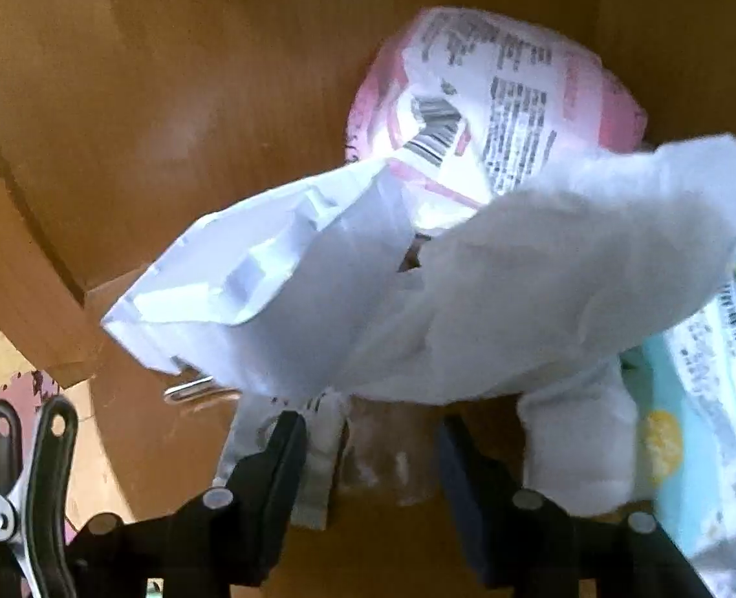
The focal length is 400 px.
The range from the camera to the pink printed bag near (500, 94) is 13.4 cm.
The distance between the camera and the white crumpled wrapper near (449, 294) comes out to 7.8 cm.
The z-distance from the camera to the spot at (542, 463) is 9.9 cm.
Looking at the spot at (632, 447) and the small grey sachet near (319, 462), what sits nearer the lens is the spot at (632, 447).
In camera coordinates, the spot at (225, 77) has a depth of 16.2 cm.
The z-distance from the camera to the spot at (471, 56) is 14.1 cm.
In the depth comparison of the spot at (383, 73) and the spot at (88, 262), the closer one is the spot at (383, 73).
